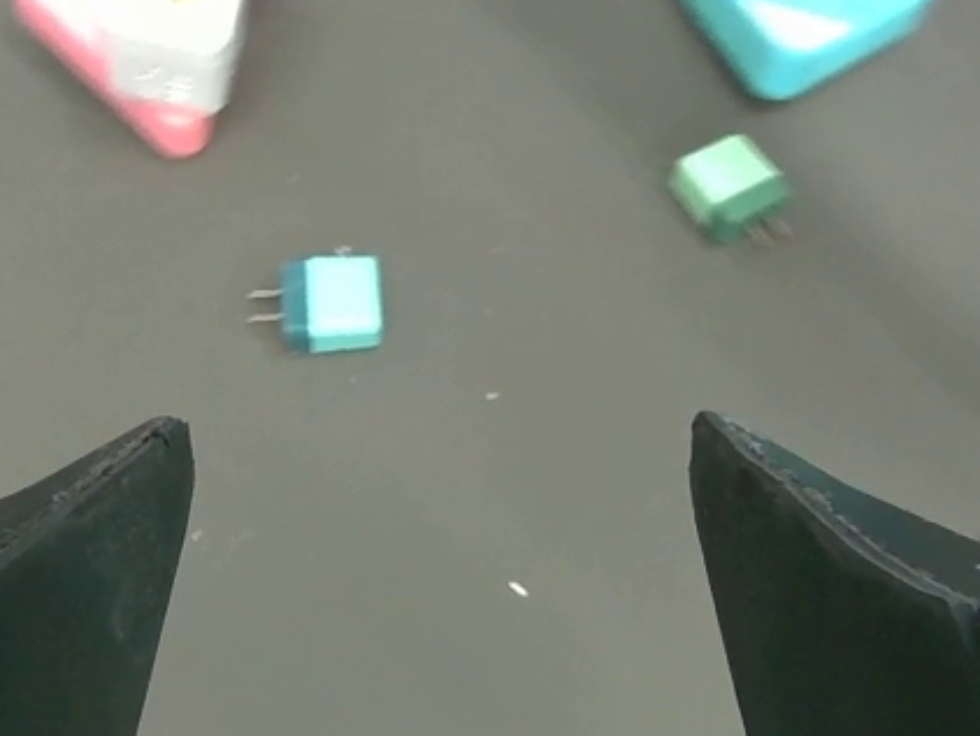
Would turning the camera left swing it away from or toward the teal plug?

toward

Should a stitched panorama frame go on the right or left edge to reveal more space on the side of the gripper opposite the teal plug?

right

